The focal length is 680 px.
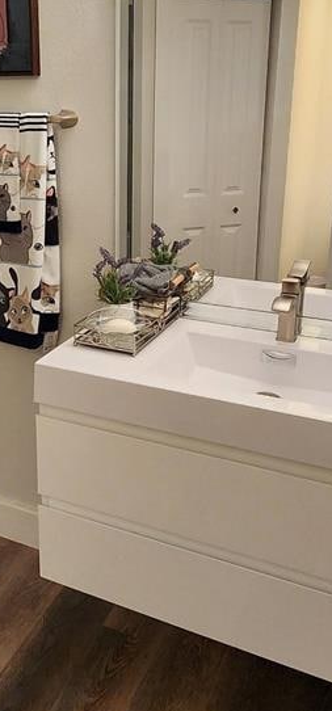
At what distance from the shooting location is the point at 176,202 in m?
1.72

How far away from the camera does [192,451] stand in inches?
53.9

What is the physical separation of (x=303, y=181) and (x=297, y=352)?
389 millimetres

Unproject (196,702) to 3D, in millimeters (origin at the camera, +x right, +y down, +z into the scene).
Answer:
(63, 811, 1740)

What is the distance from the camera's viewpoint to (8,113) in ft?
5.81

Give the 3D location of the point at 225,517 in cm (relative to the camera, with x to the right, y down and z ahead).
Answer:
(11, 30, 138)

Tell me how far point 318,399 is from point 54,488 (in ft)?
2.00

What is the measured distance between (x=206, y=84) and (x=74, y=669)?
1.48m

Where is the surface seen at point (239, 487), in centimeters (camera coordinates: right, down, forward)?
(13, 24, 135)

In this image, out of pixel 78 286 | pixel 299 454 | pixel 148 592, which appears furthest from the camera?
pixel 78 286

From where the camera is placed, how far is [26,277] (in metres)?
1.83

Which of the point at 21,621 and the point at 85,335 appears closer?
the point at 85,335

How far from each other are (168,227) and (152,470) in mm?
659

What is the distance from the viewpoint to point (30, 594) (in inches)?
80.3

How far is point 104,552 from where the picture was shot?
5.03 feet

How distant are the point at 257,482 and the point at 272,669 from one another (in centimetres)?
75

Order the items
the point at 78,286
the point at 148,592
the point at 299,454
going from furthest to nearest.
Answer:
1. the point at 78,286
2. the point at 148,592
3. the point at 299,454

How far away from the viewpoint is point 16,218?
1.78m

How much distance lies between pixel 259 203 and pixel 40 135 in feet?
1.92

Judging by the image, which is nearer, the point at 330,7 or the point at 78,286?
the point at 330,7

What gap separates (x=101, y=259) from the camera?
72.1 inches

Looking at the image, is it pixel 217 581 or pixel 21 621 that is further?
pixel 21 621

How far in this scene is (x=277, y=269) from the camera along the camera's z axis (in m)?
1.66
